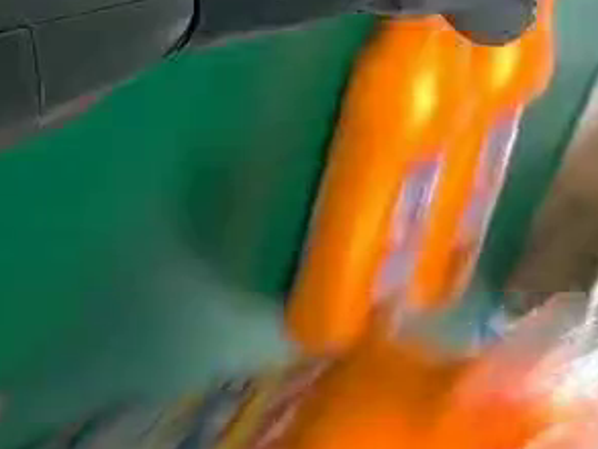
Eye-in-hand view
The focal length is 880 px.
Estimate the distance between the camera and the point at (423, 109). approximately 49.5 cm
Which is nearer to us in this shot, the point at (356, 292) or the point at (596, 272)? the point at (356, 292)
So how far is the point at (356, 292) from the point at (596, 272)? approximately 50.4 cm
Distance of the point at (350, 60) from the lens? approximately 52.3 cm
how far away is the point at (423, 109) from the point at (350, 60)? approximately 5.9 cm
